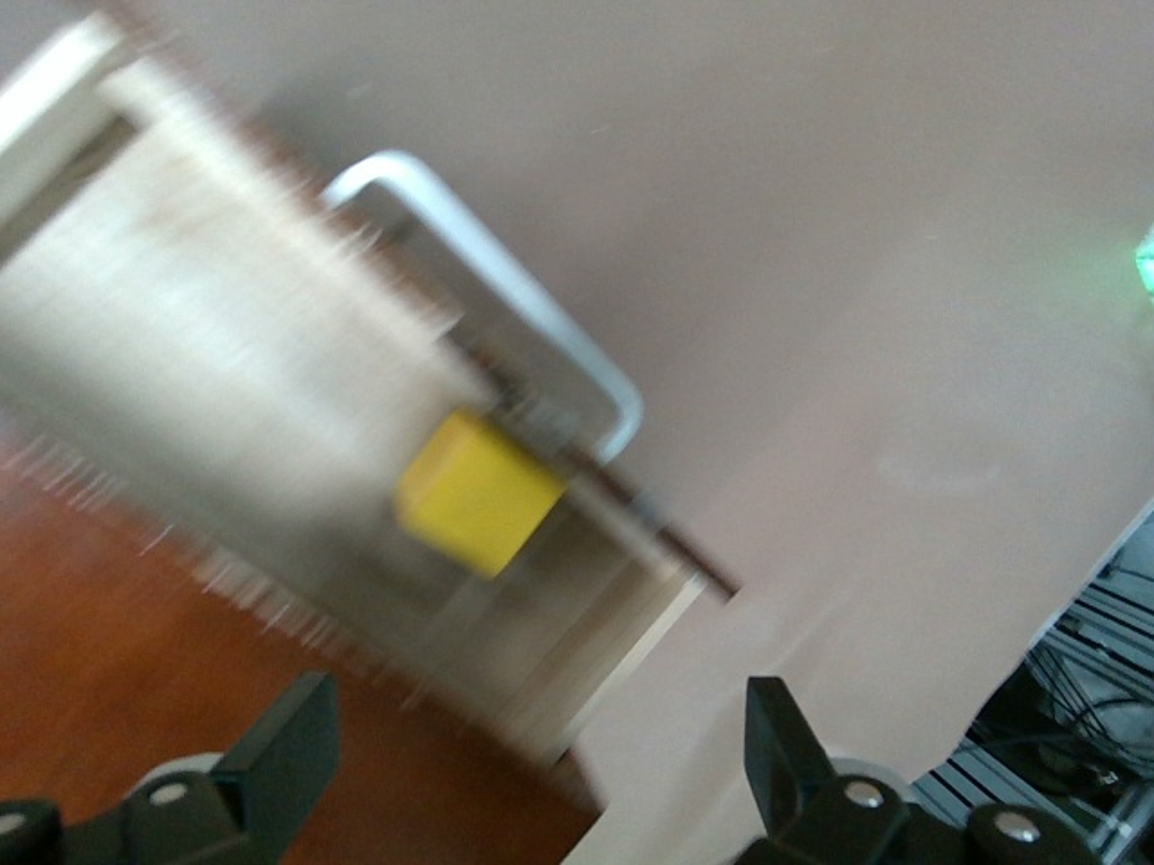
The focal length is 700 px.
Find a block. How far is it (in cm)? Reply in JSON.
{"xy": [480, 492], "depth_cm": 32.3}
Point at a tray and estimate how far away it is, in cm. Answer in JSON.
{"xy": [199, 361], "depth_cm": 31.1}
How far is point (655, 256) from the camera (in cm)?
47.8
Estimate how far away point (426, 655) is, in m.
0.39
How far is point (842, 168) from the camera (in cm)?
51.0
